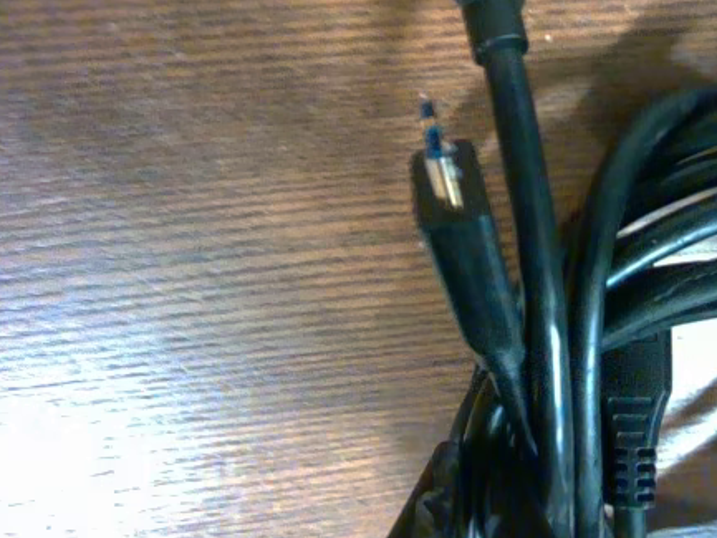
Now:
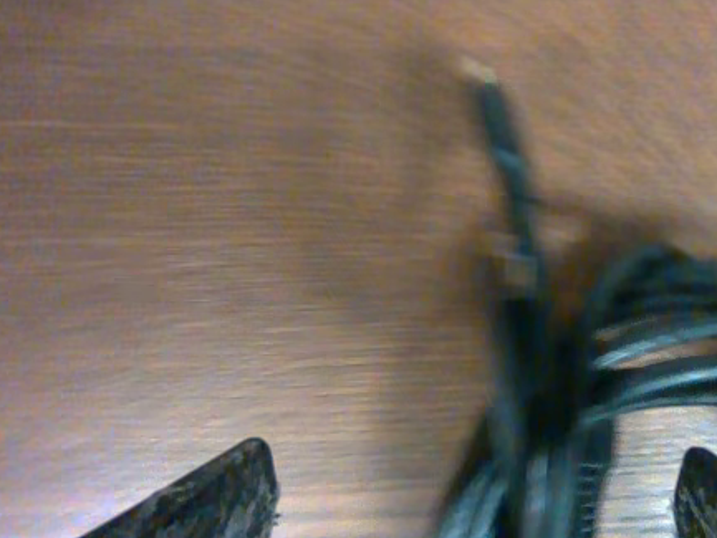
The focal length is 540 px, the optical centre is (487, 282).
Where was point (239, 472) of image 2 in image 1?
on the gripper
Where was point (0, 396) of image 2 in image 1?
out of view
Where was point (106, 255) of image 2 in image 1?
out of view
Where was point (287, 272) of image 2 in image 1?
out of view
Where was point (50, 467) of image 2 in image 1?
out of view
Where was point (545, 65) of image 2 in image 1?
out of view
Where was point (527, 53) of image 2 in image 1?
out of view
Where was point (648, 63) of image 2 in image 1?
out of view
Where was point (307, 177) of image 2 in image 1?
out of view
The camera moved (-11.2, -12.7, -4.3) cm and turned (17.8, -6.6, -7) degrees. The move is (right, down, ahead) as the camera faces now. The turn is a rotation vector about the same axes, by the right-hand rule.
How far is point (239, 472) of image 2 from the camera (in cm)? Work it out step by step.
In image 1: it moves with the camera, so can't triangulate
Depth by eye: about 8.1 cm
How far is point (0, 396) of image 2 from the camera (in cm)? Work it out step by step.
In image 1: out of view, so can't triangulate
Depth by eye: about 14.4 cm
